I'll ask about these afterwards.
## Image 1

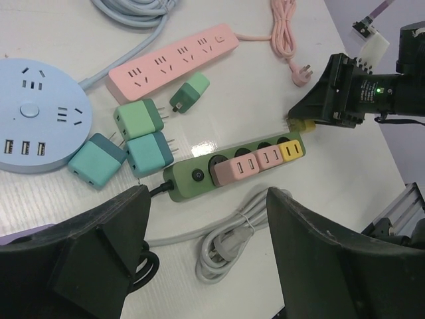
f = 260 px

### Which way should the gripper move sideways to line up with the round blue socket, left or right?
left

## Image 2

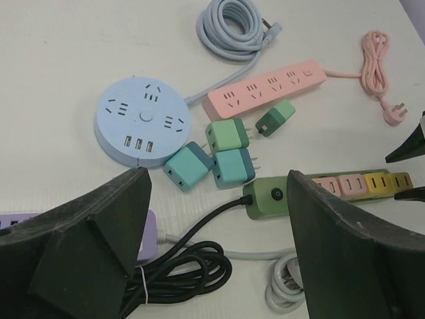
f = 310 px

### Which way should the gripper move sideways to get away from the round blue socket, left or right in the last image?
right

